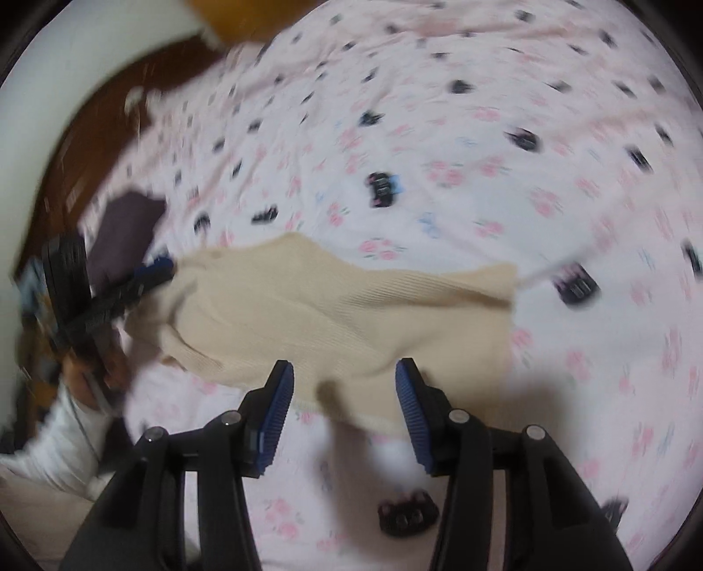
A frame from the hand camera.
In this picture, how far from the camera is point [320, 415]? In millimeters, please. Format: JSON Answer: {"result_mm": 151}
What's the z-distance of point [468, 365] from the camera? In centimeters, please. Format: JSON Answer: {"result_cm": 13.2}
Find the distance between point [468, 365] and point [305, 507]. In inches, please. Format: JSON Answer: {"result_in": 5.2}
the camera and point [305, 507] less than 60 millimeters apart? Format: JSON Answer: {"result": false}
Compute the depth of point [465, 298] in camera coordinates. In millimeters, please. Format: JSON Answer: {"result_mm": 142}
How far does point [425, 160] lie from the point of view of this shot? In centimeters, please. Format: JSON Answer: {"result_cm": 20.0}
